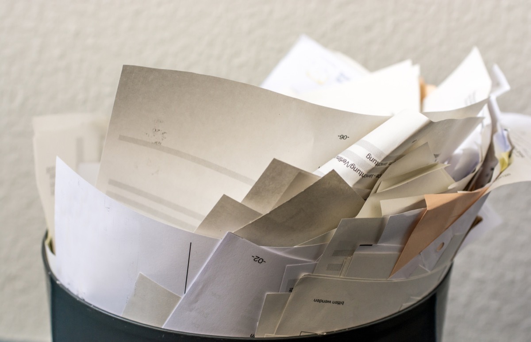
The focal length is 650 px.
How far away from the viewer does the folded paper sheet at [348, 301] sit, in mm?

463 millimeters

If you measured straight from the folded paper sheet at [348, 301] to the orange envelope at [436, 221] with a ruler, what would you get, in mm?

87 millimeters

